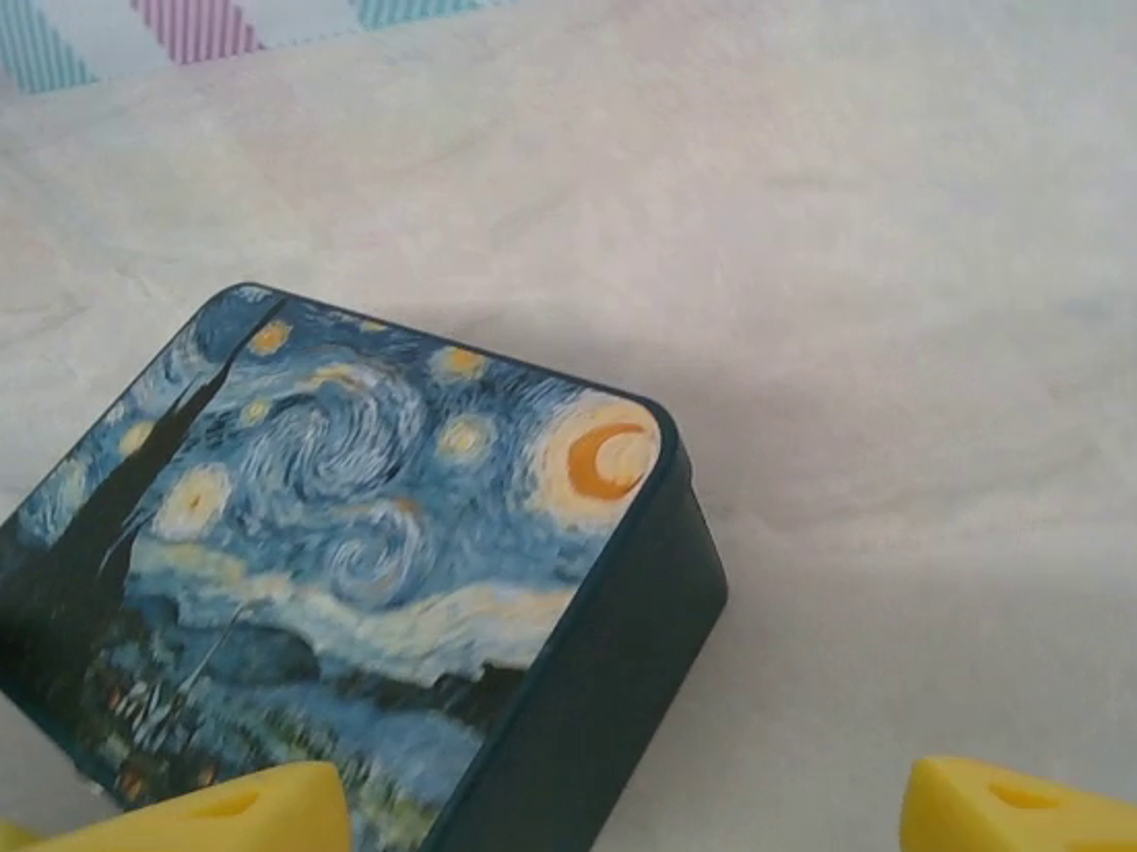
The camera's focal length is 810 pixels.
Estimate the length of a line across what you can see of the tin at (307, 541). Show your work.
Physical size ≈ 18.2 cm
Opposite edges: (122, 394), (622, 791)
Size in the image = √((622 − 122)² + (791 − 394)²) = 638 px
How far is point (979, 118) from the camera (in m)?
0.290
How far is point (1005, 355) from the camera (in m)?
0.237
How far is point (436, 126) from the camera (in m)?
0.407
